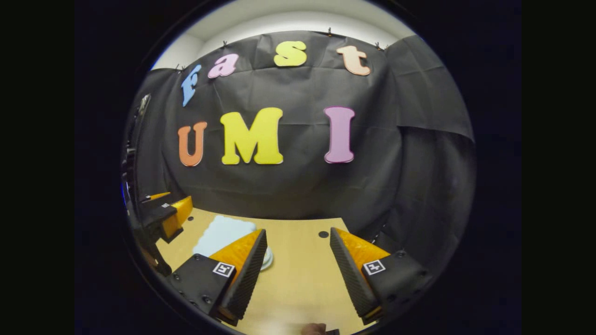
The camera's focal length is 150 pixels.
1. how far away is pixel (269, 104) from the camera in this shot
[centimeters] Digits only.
67.2
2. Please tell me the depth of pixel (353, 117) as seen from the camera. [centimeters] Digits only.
68.0
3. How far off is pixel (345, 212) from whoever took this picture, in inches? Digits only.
33.9
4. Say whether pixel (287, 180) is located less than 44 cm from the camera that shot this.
no
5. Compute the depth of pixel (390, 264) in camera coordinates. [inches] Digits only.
2.6
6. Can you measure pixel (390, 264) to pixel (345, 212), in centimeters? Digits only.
84.0
